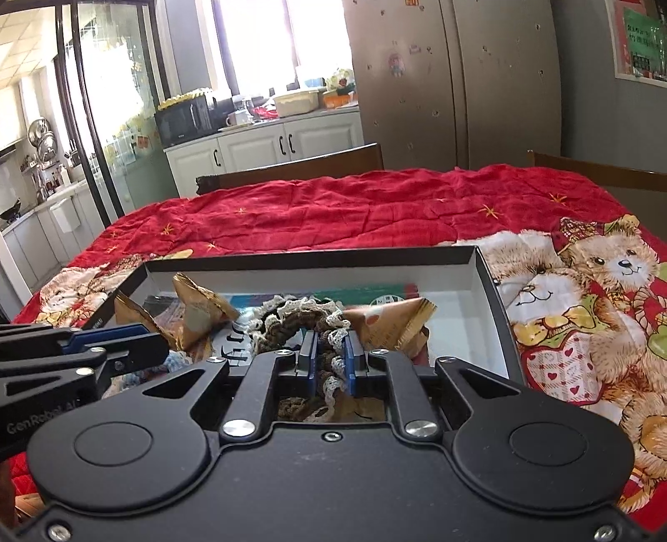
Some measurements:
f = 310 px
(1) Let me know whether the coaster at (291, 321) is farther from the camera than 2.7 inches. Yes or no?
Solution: Yes.
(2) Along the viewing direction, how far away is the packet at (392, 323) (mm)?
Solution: The depth is 138 millimetres.
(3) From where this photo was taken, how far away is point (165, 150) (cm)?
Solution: Roughly 183.1 centimetres from the viewpoint.
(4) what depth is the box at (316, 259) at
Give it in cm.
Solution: It's roughly 24.8 centimetres from the lens.
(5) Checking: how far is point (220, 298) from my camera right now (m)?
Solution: Estimated at 0.226 metres.
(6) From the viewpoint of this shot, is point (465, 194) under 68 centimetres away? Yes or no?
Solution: Yes.
